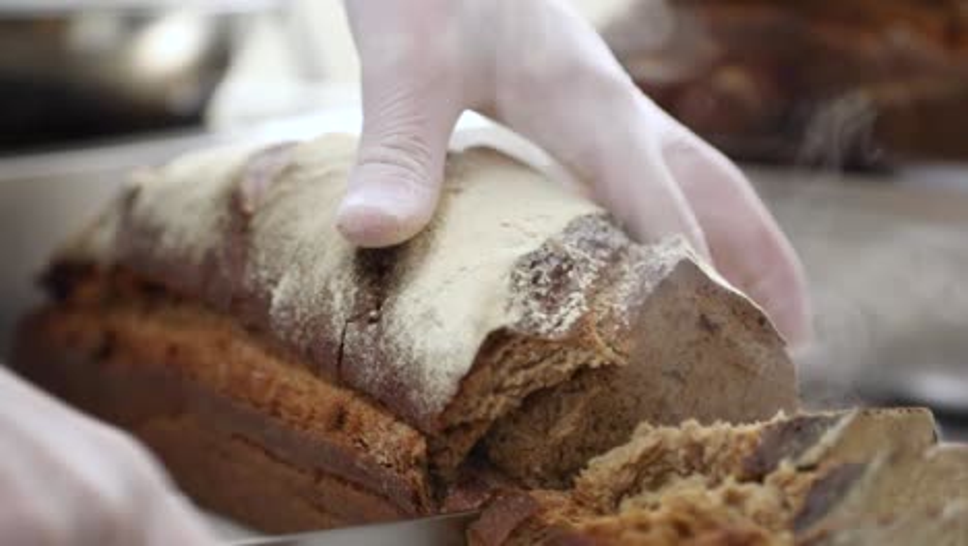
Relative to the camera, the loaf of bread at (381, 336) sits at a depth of 0.65 m.
